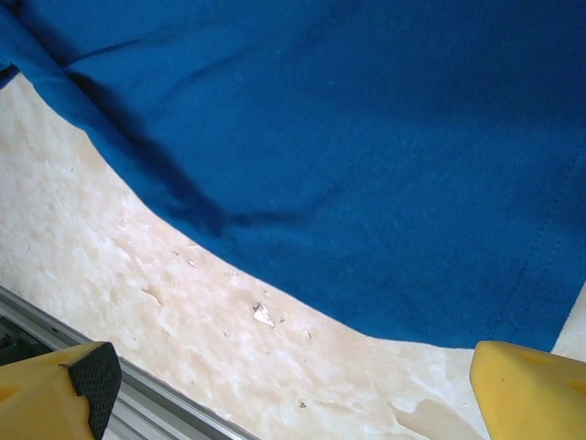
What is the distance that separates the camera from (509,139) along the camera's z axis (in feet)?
0.421

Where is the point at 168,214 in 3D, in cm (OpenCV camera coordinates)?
(-7.7, -0.6, 22.4)

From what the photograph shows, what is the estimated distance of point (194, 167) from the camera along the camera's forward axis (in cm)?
21.8

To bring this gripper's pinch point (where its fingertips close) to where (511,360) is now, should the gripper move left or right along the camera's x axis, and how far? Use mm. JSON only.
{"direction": "right", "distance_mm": 47}

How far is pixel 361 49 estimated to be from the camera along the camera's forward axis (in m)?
0.149

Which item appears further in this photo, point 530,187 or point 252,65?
point 252,65

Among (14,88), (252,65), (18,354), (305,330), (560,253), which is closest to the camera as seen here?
(560,253)

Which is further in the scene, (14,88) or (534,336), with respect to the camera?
(14,88)

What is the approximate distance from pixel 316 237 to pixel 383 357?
6.9cm

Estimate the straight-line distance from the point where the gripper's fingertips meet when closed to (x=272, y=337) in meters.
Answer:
0.133

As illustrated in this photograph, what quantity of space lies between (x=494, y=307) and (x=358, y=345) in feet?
0.232

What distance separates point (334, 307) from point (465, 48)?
12.7 cm

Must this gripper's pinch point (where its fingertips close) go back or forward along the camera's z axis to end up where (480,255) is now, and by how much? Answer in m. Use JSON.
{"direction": "forward", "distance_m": 0.049}

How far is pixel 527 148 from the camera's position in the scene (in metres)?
0.126

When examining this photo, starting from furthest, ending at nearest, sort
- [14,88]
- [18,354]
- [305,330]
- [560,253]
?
[18,354], [14,88], [305,330], [560,253]

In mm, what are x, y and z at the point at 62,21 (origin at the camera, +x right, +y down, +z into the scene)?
(-160, -140, 247)

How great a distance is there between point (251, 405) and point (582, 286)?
207 mm

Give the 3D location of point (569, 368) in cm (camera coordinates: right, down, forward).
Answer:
(5.7, 3.0, 7.3)

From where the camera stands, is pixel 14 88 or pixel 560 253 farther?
pixel 14 88

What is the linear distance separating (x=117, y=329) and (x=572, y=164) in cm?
35.2

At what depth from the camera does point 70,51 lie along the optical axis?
0.826 feet

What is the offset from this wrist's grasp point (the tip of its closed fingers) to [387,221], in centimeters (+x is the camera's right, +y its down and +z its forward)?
(4.2, -3.6, 6.7)

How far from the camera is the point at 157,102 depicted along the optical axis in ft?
0.723

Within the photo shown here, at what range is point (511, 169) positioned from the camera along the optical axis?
0.426ft

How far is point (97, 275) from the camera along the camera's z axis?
12.87 inches

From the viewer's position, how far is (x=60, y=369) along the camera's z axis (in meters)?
0.075

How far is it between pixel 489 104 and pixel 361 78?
0.051 m
